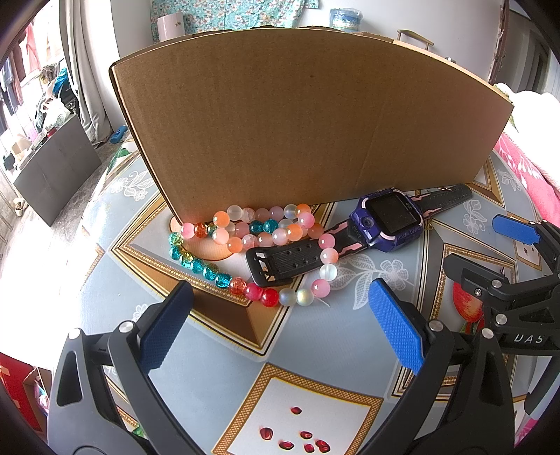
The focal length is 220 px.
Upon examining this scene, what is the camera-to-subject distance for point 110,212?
16.8cm

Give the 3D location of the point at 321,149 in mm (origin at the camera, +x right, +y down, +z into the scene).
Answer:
(22, -42, 113)

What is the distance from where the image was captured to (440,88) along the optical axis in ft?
0.252

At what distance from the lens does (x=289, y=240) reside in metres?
0.138

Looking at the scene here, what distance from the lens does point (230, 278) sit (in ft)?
0.431

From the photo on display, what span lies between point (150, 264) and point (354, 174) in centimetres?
15.8

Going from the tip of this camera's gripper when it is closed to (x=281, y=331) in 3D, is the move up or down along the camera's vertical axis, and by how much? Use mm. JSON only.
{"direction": "down", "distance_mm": 27}

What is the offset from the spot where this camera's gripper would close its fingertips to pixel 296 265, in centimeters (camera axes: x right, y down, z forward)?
(0.9, -1.0, 0.0)

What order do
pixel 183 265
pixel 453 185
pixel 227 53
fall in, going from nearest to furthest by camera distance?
pixel 227 53 → pixel 183 265 → pixel 453 185

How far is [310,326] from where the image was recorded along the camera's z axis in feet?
0.382

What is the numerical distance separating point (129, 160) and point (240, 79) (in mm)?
232

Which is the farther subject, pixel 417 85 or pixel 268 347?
pixel 268 347

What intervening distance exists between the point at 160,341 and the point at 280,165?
0.353 feet

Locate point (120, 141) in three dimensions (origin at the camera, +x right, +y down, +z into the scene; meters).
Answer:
(-1.166, -0.606, 1.145)

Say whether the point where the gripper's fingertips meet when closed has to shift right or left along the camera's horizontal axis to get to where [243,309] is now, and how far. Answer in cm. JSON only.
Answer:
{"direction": "left", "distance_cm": 2.3}

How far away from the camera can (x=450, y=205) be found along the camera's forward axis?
158 mm

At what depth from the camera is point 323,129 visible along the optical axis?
0.332ft

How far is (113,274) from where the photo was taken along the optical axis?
130mm

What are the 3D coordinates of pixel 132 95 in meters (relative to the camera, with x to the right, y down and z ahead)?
(-0.063, -0.055, 0.062)

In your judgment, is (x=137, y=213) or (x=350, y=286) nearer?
(x=350, y=286)

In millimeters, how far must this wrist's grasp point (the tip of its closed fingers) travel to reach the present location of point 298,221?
40

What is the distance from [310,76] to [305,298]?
0.114 m

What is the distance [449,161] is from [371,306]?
0.132 m

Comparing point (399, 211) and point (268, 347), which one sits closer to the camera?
point (268, 347)

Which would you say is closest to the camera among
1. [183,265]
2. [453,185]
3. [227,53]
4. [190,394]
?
[227,53]

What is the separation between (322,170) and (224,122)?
0.209ft

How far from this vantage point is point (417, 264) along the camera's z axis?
0.137 metres
